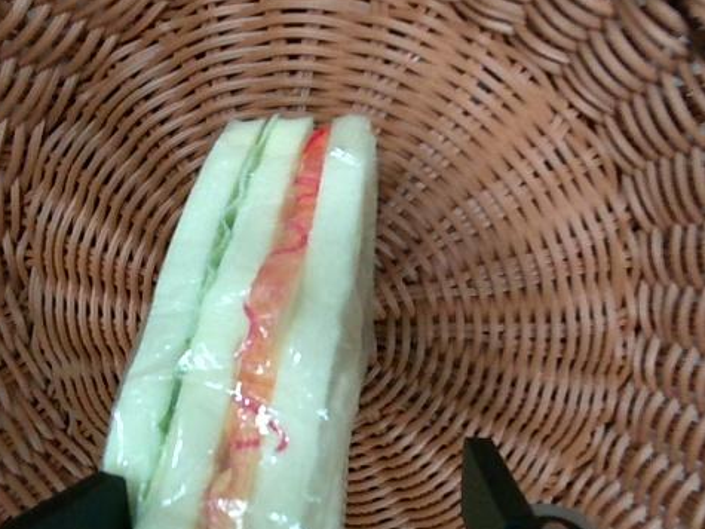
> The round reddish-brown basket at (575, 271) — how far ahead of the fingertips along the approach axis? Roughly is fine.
about 3cm
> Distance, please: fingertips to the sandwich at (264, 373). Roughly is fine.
about 5cm
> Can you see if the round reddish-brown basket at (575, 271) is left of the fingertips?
nope
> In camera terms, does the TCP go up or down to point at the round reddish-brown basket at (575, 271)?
up
